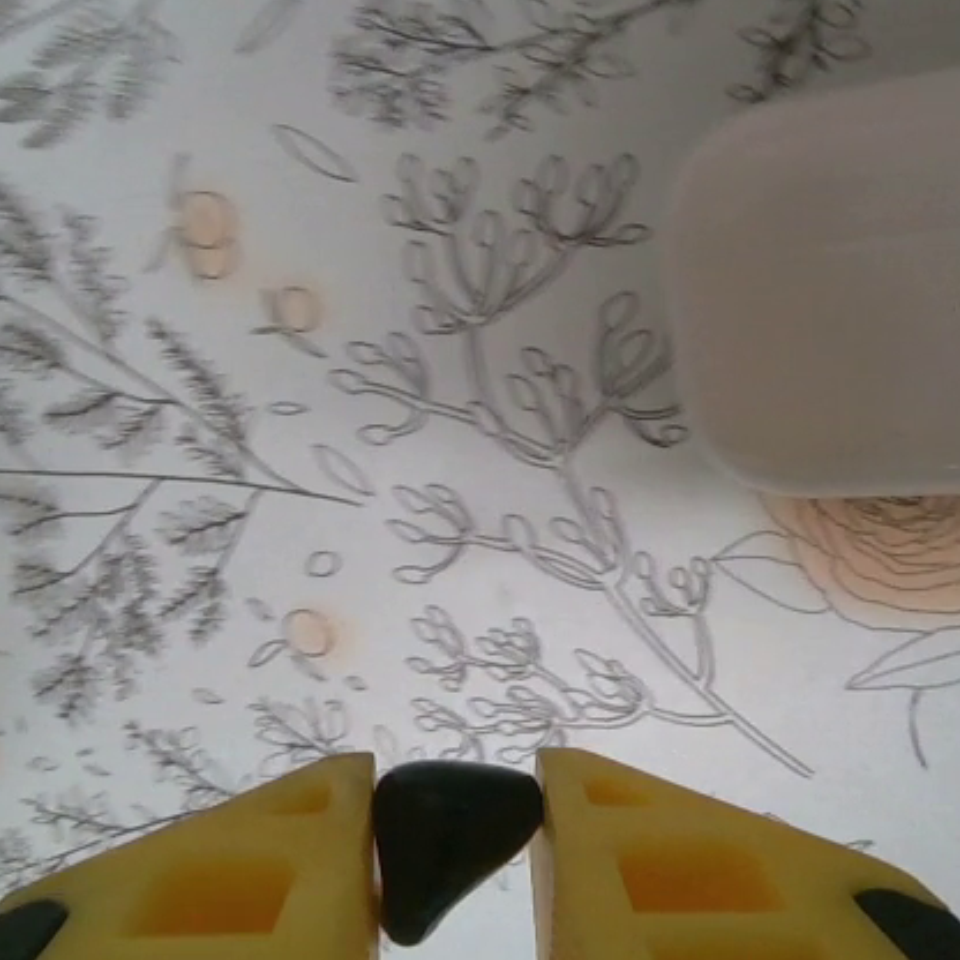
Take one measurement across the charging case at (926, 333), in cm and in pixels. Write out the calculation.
Actual span ≈ 4.3 cm
Endpoints: (918, 78), (932, 493)
Span in pixels = √((932 − 918)² + (493 − 78)²) = 415 px
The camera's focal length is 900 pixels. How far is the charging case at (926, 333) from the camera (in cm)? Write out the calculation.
Depth = focal length × actual span ÷ span in pixels = 900 × 4.3 ÷ 415 = 9.3 cm
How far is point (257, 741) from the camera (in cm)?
16.5
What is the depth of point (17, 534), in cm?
17.3
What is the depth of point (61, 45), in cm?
14.0
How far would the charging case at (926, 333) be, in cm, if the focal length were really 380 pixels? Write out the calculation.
Depth = focal length × actual span ÷ span in pixels = 380 × 4.3 ÷ 415 = 3.9 cm
